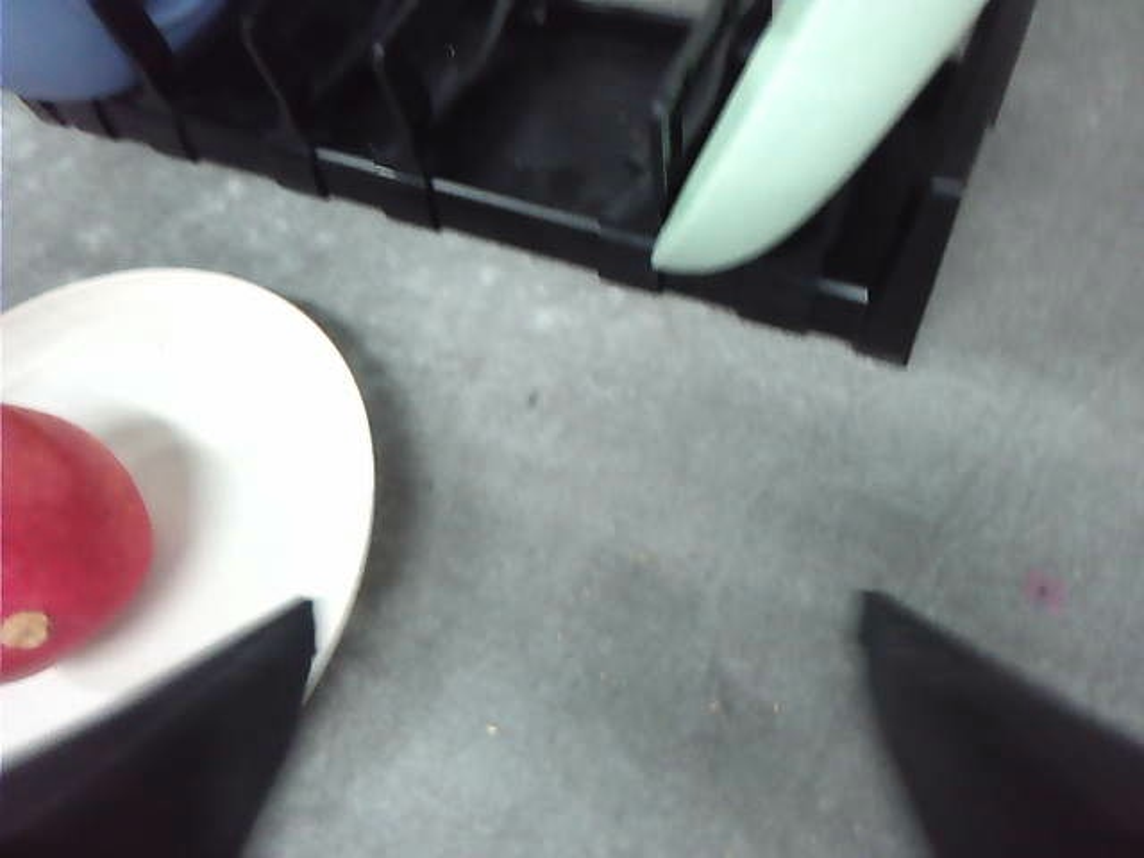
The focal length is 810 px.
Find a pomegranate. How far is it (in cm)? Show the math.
Position in the image: (74, 513)
Endpoints: (75, 426), (75, 646)
Size in the image = 646 - 426 = 220 px
Actual size: about 6.6 cm
Distance from the camera = focal length * actual size / size in the image = 810 * 6.6 / 220 = 24.3 cm
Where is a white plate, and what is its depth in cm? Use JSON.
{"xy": [217, 392], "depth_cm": 28.4}
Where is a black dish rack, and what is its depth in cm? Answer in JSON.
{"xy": [542, 126], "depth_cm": 31.7}
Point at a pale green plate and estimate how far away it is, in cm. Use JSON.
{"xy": [835, 67], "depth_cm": 14.2}
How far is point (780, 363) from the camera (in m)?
0.260
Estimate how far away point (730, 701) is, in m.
0.218
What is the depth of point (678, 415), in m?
0.258
